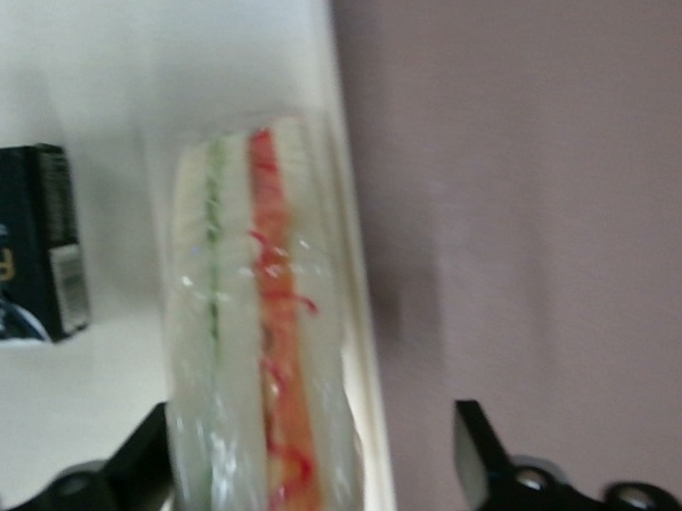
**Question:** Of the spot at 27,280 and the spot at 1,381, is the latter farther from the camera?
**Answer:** Yes.

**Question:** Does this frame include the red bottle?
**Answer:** No.

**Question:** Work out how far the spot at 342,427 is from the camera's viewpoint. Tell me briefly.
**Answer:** Somewhere near 13.0 cm.

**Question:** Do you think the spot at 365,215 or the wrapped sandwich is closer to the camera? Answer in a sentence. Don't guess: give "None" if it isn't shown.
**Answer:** The wrapped sandwich is nearer.

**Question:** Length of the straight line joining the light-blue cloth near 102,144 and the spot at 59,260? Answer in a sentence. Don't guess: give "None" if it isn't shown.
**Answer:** None

